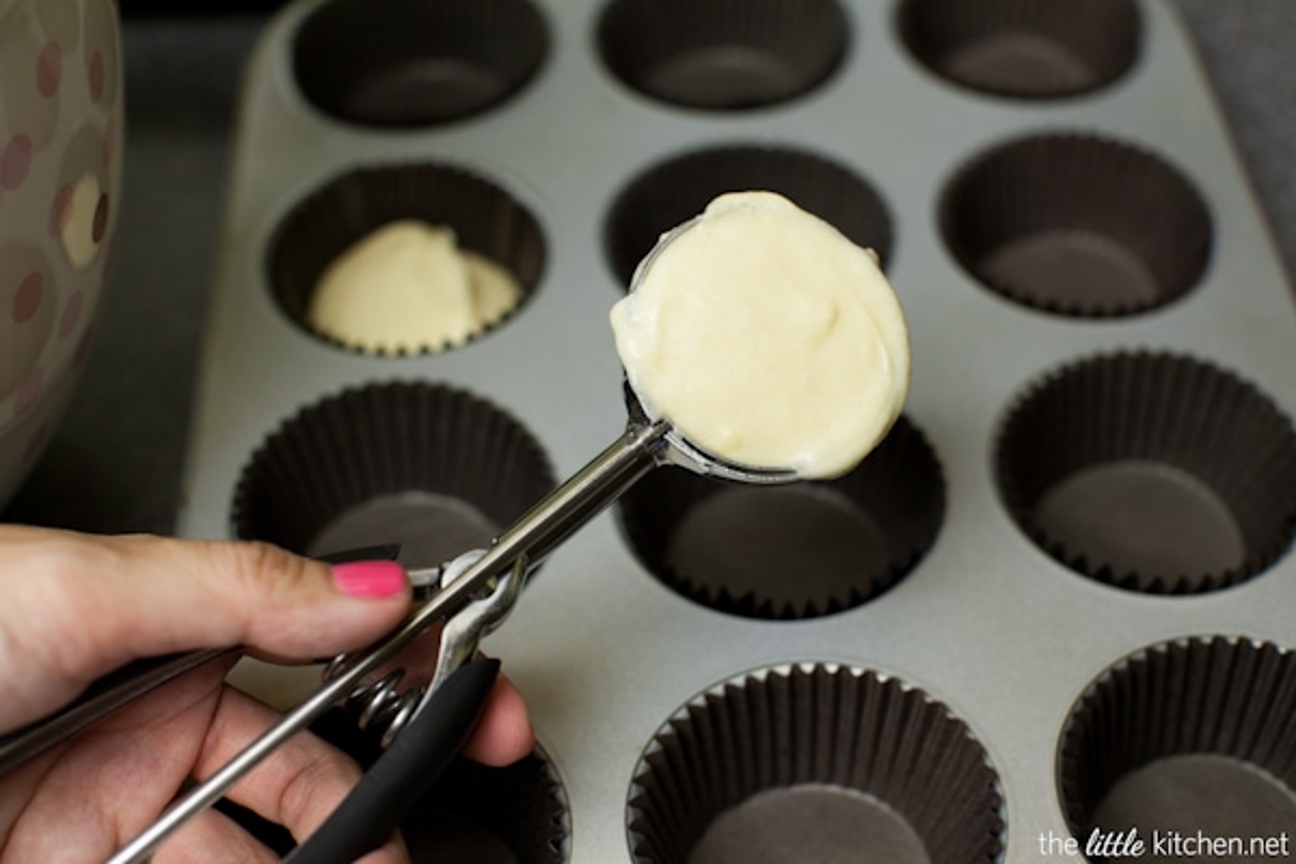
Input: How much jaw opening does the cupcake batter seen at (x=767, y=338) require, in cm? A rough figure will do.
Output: 5
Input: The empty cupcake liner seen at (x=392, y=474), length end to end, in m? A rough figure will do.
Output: 0.07
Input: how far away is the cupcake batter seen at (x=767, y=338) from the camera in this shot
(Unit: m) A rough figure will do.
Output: 0.40
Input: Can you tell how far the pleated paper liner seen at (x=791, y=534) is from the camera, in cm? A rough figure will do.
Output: 49
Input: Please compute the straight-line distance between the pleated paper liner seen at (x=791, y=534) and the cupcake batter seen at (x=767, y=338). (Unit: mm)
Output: 98
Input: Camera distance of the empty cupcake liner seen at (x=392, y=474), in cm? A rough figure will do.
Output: 49
